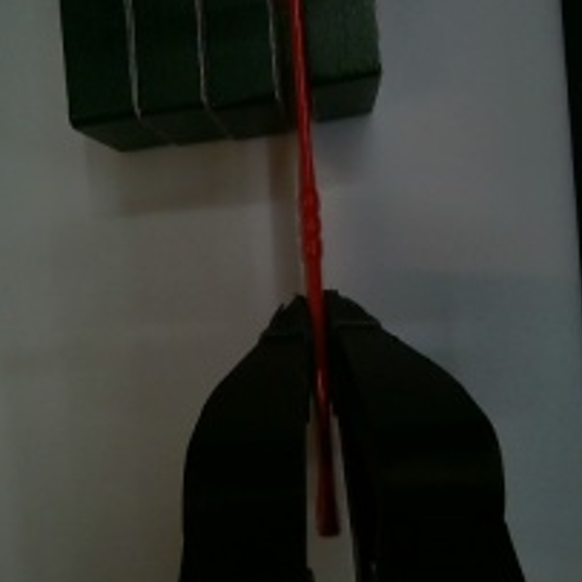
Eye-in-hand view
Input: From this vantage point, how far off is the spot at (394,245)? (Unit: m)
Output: 0.158
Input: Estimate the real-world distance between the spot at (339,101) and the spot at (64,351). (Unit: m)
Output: 0.124
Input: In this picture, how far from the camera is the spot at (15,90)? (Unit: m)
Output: 0.169
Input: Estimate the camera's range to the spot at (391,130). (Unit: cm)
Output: 15.6
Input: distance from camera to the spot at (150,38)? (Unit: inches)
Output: 4.9
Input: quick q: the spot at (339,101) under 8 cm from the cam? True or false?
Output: False.
